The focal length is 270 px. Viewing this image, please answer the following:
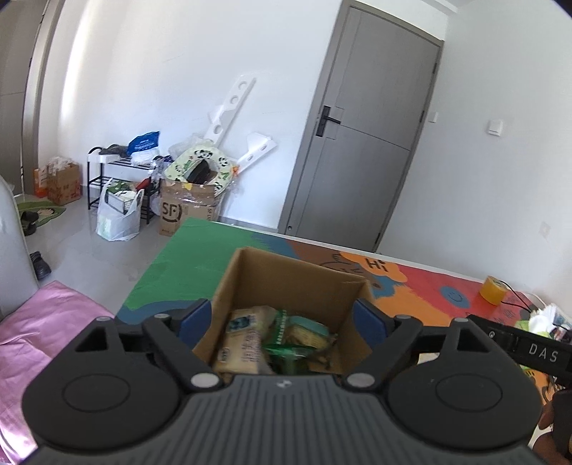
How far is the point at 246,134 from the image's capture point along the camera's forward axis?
68.64 inches

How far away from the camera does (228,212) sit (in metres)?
2.000

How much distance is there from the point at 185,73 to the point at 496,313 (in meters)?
2.106

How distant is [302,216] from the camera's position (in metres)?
2.039

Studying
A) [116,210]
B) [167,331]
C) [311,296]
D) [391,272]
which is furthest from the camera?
[116,210]

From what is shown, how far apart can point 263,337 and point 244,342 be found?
2.8 centimetres

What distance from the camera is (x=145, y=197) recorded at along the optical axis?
1736mm

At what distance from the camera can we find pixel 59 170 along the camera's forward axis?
1.539 metres

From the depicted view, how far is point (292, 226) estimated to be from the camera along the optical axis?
2071mm

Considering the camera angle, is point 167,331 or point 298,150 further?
point 298,150

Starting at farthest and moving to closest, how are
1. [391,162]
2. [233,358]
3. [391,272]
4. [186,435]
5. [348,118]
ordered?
[391,162] → [348,118] → [391,272] → [233,358] → [186,435]

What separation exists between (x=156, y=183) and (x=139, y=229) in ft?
1.161

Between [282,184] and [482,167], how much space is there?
1.345m

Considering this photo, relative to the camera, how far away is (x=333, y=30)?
4.607 ft

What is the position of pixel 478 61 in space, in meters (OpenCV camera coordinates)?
(1.200, -1.098, 1.016)

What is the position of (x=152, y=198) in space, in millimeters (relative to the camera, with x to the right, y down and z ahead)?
(-962, -308, 1775)

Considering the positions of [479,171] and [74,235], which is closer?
[479,171]

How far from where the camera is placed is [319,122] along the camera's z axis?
1.722 meters

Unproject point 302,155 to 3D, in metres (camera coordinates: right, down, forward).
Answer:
(0.133, -0.601, 1.822)

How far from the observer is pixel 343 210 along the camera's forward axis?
79.47 inches

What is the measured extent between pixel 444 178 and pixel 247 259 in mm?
1573

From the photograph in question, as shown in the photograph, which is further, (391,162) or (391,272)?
(391,162)

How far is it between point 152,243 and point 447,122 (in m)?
2.135
